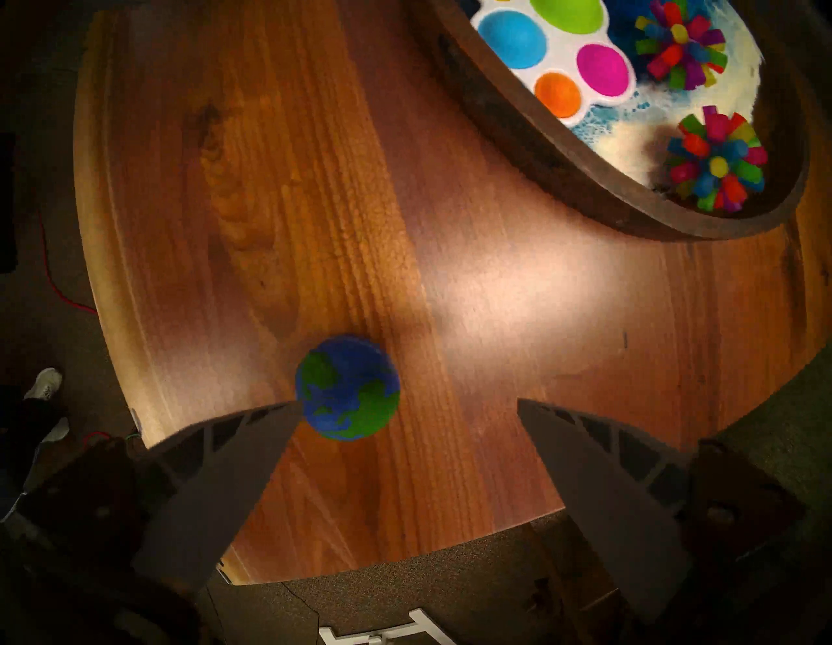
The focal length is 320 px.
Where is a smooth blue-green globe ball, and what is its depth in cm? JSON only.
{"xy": [348, 388], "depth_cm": 16.9}
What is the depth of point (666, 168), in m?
0.205
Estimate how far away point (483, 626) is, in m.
1.191
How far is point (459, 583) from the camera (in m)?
1.138
